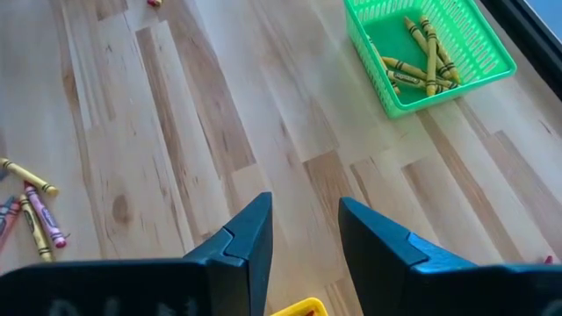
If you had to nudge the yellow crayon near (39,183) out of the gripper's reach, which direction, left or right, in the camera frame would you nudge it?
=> Left
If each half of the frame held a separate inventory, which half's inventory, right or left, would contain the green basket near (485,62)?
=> Right
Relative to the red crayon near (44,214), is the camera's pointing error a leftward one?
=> No
